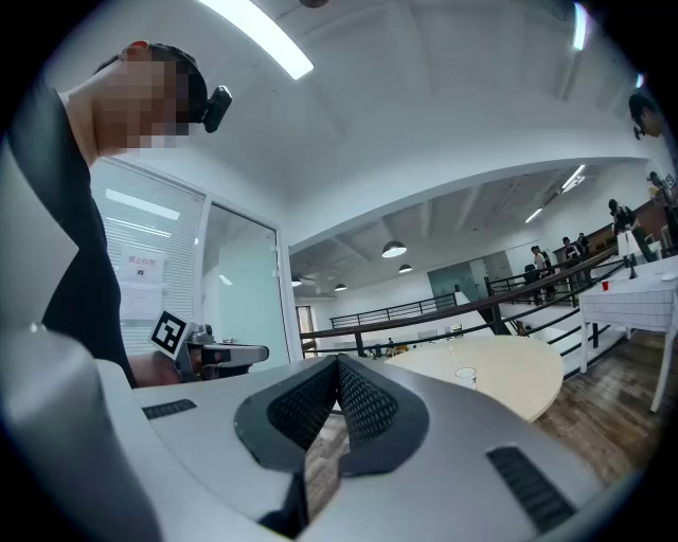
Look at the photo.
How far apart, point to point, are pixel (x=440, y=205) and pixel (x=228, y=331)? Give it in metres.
5.62
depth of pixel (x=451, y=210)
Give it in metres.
4.38
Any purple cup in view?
no
